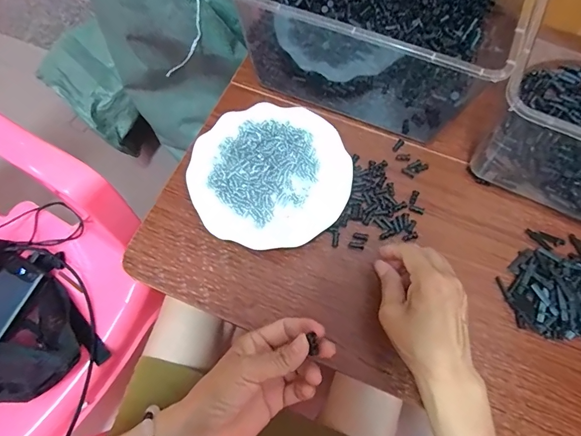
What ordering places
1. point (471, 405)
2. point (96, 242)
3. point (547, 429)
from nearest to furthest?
point (471, 405)
point (547, 429)
point (96, 242)

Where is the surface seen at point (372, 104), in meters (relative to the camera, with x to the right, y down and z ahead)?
(0.104, -0.143, 0.477)

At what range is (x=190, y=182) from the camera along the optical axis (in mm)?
420

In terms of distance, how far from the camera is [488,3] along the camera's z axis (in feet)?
1.579

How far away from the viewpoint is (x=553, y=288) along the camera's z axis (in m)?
0.387

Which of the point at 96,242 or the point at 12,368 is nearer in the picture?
the point at 12,368

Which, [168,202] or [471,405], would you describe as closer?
[471,405]

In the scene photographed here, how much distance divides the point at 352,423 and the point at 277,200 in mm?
288

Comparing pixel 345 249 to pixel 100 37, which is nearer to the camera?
pixel 345 249

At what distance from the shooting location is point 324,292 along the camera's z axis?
1.332 ft

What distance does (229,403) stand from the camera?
0.294 meters

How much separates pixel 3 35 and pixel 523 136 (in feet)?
4.530

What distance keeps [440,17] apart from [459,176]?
207mm

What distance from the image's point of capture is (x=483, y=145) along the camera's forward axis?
44.9 centimetres

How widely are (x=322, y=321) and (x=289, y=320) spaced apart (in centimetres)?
6.4

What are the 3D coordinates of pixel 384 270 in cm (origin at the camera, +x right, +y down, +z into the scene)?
(9.4, 5.2, 37.8)

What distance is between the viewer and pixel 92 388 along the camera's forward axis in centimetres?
56.8

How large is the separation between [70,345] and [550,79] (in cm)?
75.3

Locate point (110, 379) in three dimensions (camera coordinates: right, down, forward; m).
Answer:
(-0.287, 0.257, 0.597)

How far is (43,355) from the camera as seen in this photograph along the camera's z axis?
1.701ft

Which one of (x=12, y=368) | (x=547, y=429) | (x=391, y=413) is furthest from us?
(x=12, y=368)

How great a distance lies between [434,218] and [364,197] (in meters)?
0.083

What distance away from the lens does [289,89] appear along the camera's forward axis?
1.611 feet
